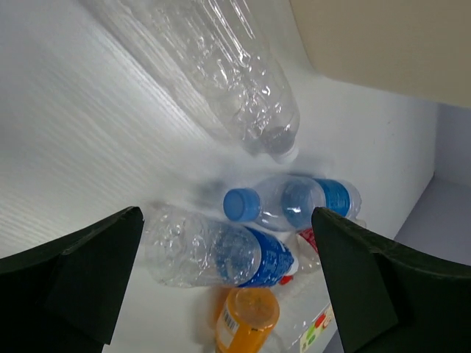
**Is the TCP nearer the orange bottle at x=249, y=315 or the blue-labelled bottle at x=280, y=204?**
The blue-labelled bottle.

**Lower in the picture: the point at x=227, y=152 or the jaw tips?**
The jaw tips.

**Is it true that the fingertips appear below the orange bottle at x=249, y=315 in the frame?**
No.

